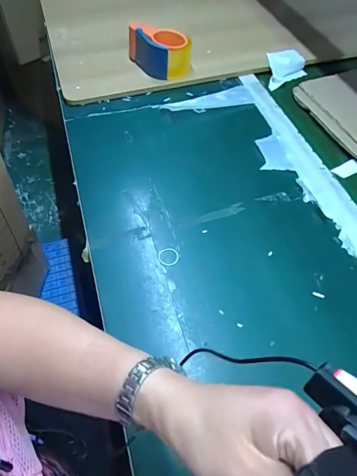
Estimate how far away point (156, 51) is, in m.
0.759
